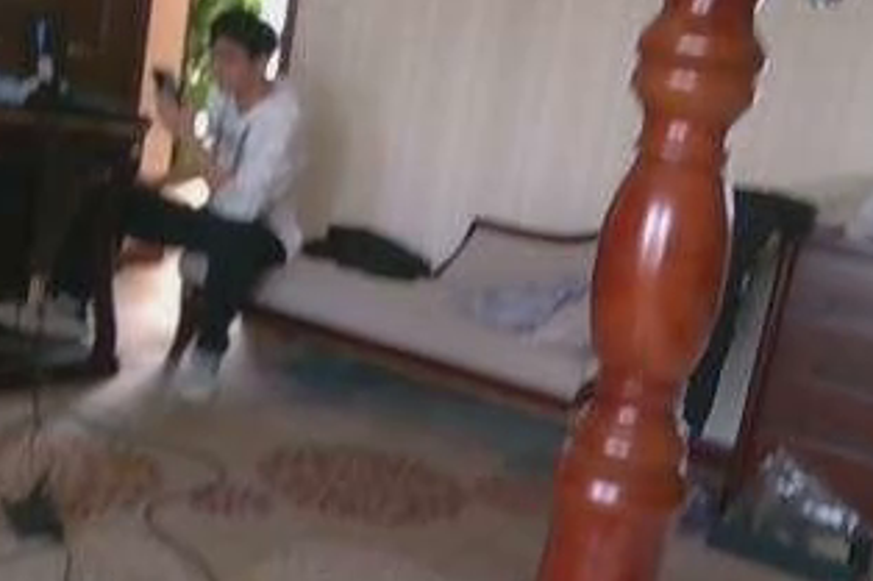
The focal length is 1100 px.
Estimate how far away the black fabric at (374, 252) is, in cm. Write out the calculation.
Actual span: about 42.1 cm
Edge pixels: (322, 238), (432, 269)
Span in the image = sqrt((432 - 322)^2 + (269 - 238)^2) = 114 px
Depth = focal length * actual span / span in the image = 1100 * 42.1 / 114 = 406.2 cm
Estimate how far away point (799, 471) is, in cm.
317.7
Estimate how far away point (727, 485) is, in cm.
326.7
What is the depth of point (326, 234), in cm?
410.3
